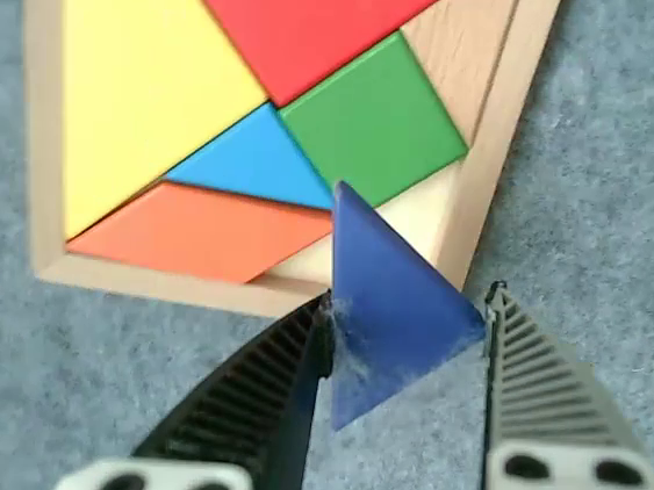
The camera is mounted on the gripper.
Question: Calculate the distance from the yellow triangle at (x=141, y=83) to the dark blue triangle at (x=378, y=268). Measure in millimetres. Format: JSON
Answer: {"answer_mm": 73}

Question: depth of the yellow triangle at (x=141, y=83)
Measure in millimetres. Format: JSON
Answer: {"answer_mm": 127}

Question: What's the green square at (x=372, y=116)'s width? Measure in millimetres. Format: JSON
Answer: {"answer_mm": 36}

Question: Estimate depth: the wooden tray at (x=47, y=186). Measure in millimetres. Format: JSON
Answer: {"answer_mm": 138}

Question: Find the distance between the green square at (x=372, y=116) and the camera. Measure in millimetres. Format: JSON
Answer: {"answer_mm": 132}

